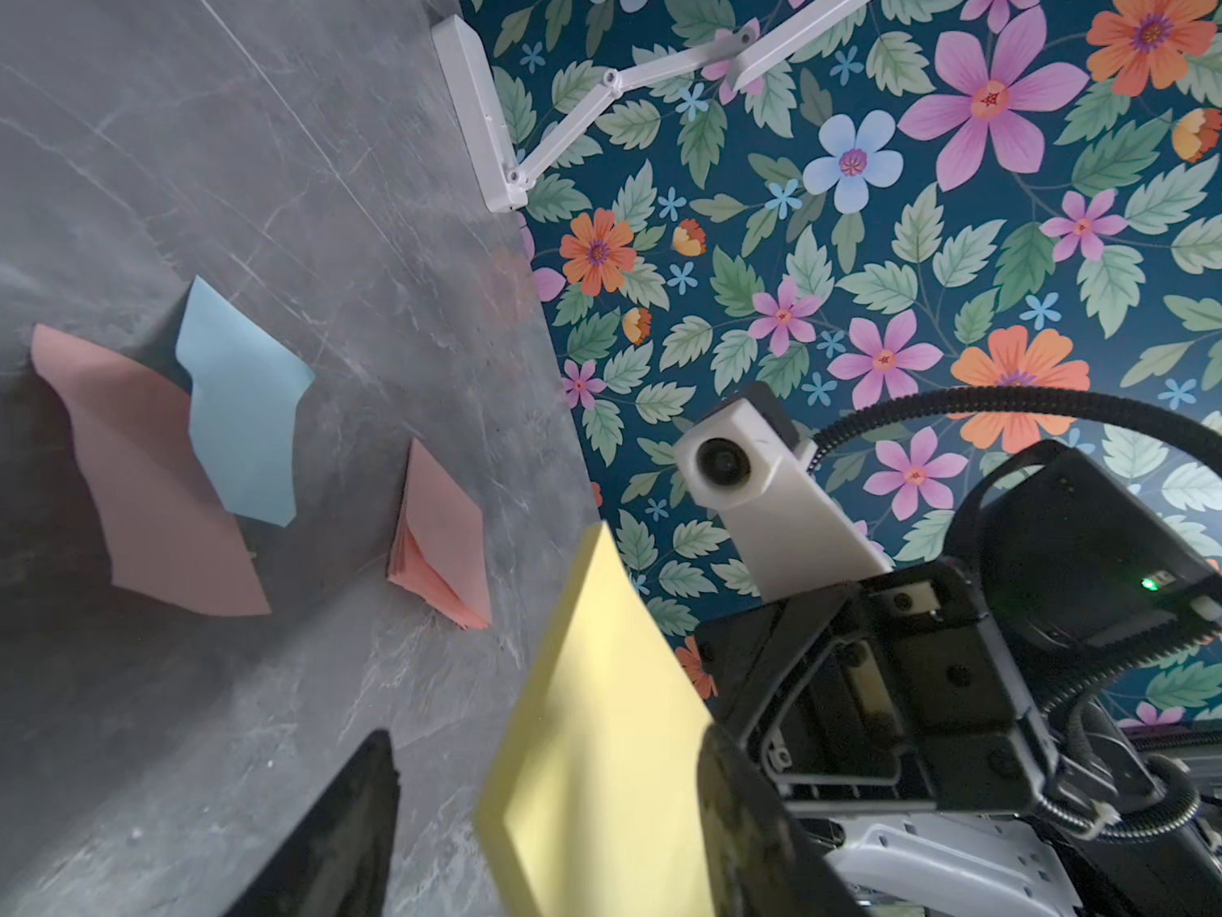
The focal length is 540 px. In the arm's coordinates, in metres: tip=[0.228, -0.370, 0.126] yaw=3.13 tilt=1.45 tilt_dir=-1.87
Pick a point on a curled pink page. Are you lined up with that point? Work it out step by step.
Curled pink page: at (171, 532)
Spot straight below the gripper: (110, 821)
Error right in the image ≈ -0.023 m, ignoring height (the point only appears right of the landing spot because of the viewpoint)
Error up in the image ≈ 0.062 m
Image right, in the arm's axes = (cos(yaw), sin(yaw)) = (cos(3.13), sin(3.13)) = (-1.000, 0.012)
Image up, in the arm's axes = (-sin(yaw), cos(yaw)) = (-0.012, -1.000)
Move = error right × image right + error up × image up = -0.023 × (-1.000, 0.012) + 0.062 × (-0.012, -1.000) = (0.022, -0.062) m
Target = tip + move = (0.228, -0.370) + (0.022, -0.062) = (0.250, -0.432) m
Length of the move = √(0.022² + (-0.062)²) = 0.066 m
Lined up (within 0.02 m)? 0.066 ≥ 0.02, so no
